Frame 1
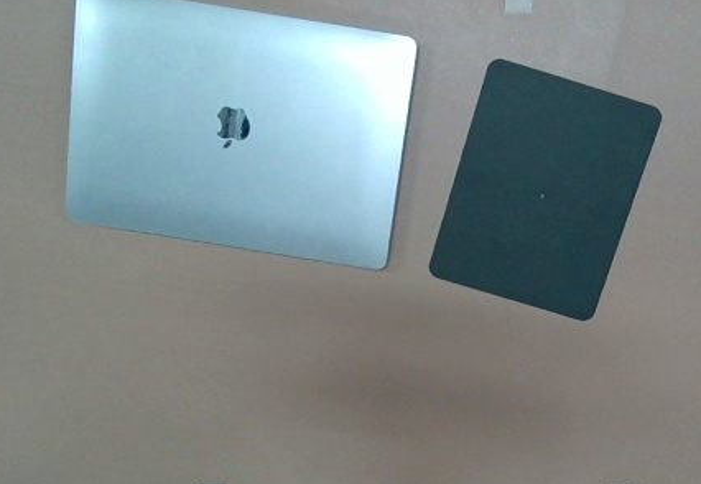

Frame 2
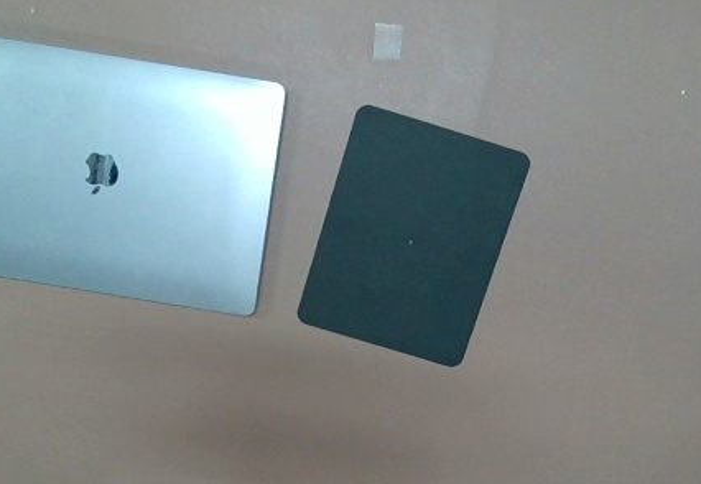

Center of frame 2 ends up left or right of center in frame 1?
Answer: right
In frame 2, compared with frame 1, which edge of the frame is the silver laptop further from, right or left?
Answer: right
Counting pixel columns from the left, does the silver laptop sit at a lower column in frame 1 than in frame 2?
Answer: no
